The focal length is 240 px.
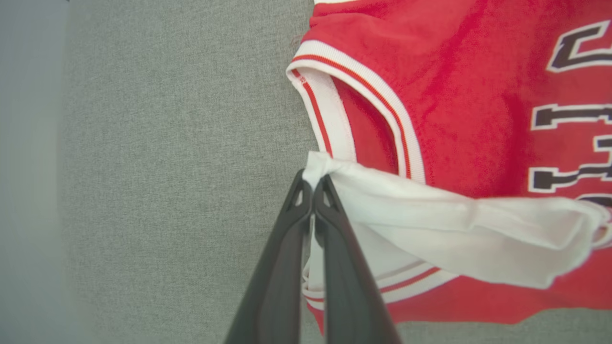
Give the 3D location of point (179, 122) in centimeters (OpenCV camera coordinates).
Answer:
(-10.4, -3.4, 19.0)

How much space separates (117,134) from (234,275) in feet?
0.547

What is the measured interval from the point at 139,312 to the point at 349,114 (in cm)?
24.9

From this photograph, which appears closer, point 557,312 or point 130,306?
point 557,312

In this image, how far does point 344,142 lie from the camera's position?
154mm

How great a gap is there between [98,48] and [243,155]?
0.203 metres

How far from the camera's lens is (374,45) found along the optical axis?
5.37 inches

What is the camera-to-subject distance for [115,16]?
0.727ft

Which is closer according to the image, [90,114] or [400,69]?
[400,69]

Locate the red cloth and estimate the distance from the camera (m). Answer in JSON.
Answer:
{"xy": [453, 96], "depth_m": 0.143}

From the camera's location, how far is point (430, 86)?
0.143m

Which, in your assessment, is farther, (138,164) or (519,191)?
(138,164)

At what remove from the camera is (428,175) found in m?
0.144

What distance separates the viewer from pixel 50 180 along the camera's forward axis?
0.804 ft

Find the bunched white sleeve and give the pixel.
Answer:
(453, 229)

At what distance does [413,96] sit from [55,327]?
429 millimetres

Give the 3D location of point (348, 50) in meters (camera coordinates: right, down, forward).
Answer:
(0.025, -0.067, 0.137)

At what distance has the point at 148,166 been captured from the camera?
196 mm

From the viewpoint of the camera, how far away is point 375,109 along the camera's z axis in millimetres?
145
